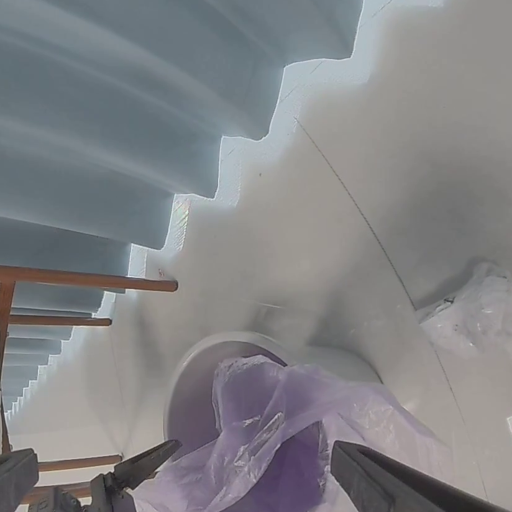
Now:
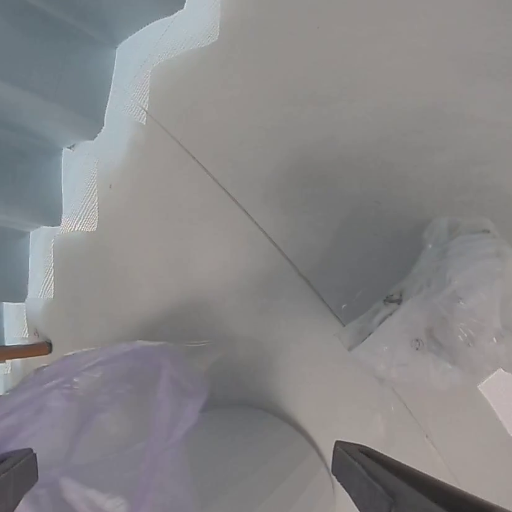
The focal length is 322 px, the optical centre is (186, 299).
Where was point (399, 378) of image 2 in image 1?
[441, 344]
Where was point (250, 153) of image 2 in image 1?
[379, 186]
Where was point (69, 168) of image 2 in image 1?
[225, 153]
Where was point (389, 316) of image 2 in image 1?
[444, 309]
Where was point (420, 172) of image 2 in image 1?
[481, 231]
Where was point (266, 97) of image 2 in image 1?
[398, 151]
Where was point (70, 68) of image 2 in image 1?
[252, 81]
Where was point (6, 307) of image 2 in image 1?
[133, 248]
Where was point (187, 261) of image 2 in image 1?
[318, 247]
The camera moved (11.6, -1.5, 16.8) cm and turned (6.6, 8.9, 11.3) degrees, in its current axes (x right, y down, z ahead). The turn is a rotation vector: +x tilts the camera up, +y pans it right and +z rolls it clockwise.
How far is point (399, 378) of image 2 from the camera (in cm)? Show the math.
Match in image 1: (441, 344)
Lens distortion: too large to triangulate
Depth by eye ≈ 18.7 cm
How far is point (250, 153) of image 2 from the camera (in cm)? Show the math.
Match in image 1: (379, 186)
Lens distortion: too large to triangulate
Depth by eye ≈ 29.6 cm
